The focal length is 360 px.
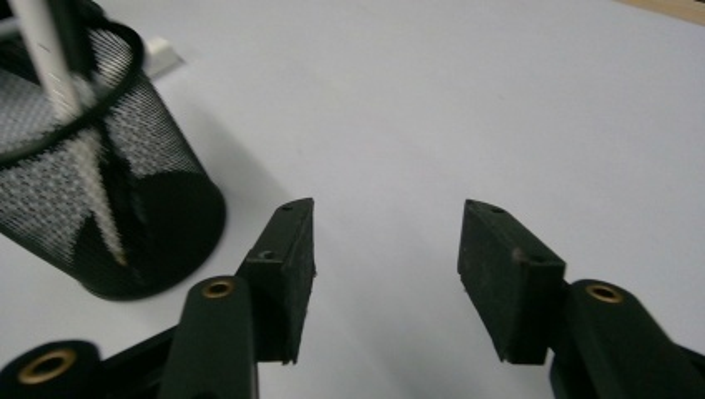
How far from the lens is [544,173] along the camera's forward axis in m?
0.21

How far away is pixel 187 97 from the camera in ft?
0.93

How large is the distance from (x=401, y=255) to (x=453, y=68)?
0.17 m

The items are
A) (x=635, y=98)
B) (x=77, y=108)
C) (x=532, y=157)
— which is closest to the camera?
(x=77, y=108)

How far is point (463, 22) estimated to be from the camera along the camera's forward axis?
319 millimetres

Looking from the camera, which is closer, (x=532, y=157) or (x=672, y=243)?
(x=672, y=243)

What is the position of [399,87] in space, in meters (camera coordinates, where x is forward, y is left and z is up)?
(0.270, -0.036, 0.084)

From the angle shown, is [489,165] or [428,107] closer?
[489,165]

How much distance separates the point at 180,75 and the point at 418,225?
24.0cm

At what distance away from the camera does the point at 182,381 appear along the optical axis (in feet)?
0.17

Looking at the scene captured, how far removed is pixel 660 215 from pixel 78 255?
28.7cm

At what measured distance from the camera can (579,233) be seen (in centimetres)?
18.5

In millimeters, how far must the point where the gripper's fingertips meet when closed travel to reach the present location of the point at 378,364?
79

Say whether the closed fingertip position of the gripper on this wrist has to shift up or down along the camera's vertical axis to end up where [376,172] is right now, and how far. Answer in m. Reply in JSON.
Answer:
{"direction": "up", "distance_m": 0.023}

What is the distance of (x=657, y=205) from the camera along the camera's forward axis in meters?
0.19

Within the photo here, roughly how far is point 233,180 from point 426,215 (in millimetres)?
120

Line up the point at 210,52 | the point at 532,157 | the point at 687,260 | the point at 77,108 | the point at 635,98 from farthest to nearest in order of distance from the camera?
the point at 210,52
the point at 635,98
the point at 532,157
the point at 687,260
the point at 77,108

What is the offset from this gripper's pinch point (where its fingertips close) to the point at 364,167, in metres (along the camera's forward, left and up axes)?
(0.112, 0.001, 0.026)

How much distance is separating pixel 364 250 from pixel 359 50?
190 millimetres

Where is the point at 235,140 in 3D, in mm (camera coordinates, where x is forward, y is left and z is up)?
(249, 80, 41)

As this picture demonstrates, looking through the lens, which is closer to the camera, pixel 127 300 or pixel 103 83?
pixel 103 83

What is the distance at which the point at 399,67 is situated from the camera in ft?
0.94

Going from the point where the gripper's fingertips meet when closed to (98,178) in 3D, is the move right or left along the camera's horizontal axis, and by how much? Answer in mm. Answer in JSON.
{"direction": "left", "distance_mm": 111}

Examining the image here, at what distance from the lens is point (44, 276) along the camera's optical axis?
0.20 meters

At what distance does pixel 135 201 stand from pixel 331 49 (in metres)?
0.21

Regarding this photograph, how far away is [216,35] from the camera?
34.0 cm

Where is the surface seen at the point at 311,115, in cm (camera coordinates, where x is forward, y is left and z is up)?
(25.8, 2.9, 6.0)
